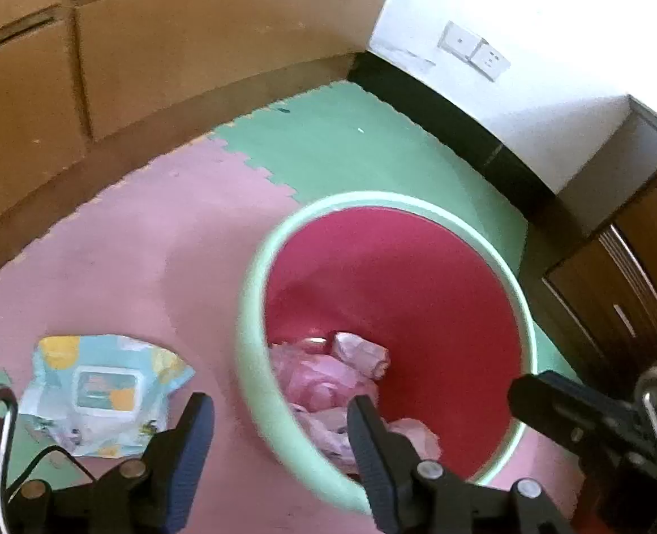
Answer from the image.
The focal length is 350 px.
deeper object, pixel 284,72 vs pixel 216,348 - Pixel 284,72.
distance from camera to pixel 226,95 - 0.60 meters.
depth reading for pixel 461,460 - 0.24 meters.
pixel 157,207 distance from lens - 0.50 meters.
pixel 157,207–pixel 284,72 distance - 0.43 meters.
